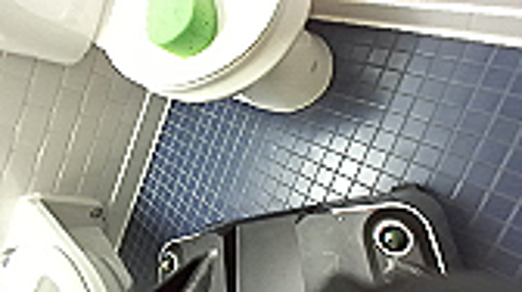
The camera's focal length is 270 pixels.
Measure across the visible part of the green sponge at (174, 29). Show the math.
True size: about 12.0 cm
Edges: (147, 29), (215, 29)
Size in the image = 215 - 147 = 68 px
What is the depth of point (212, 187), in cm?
103.4
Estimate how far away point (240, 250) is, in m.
0.660
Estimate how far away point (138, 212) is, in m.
1.249
